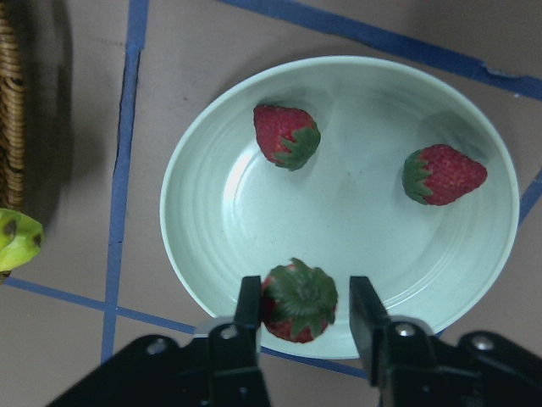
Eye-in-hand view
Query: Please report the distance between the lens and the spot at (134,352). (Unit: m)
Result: Approximately 0.102 m
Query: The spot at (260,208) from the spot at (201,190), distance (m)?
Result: Approximately 0.037 m
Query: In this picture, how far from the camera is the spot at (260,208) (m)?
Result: Approximately 0.239 m
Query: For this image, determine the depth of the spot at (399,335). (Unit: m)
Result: Approximately 0.108 m
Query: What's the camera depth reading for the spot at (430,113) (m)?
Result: Approximately 0.197 m
